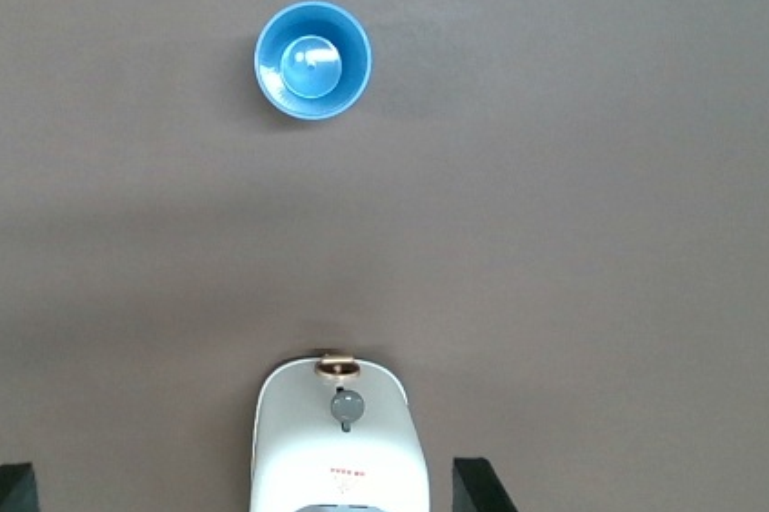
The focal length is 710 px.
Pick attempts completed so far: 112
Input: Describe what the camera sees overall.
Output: A round blue container, seen from above, sits near the top of a plain grey-brown surface. Near the bottom is a white appliance-like object with a rounded end, a copper-coloured fitting, a round grey knob-like part and small red markings. Dark gripper fingers show at the lower edge.
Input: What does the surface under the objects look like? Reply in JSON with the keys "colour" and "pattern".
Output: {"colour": "grey-brown", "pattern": "plain"}
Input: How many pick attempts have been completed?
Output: 112 pick attempts
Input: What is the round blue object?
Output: A blue cup or small bowl
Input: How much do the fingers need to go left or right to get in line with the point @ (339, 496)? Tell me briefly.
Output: Close to 4.8 cm right.
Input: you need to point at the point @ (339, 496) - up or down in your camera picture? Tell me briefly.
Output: The gripper should go down.
